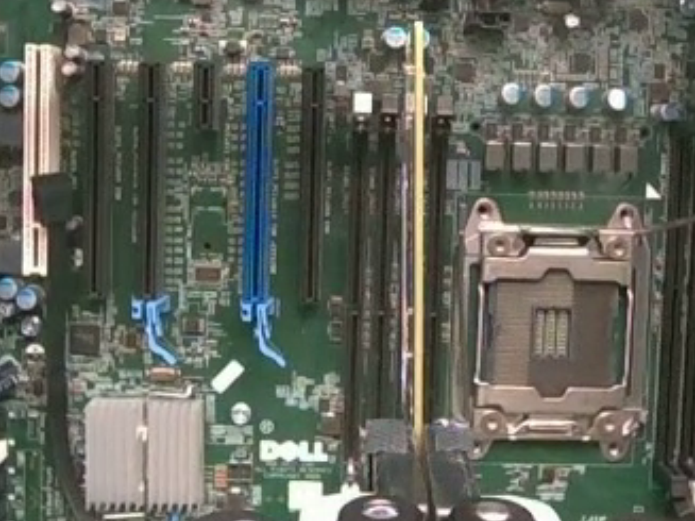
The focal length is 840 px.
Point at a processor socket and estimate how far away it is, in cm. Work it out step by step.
Pixel: (553, 313)
Edges: (548, 438), (557, 225)
Size in the image = √((557 - 548)² + (438 - 225)²) = 213 px
True size ≈ 8.4 cm
Depth = focal length · true size / size in the image = 840 · 8.4 / 213 = 33.1 cm
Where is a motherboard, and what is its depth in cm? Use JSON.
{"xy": [198, 179], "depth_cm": 32.6}
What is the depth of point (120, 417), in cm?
31.9
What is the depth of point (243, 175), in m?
0.326
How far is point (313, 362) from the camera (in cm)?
33.0
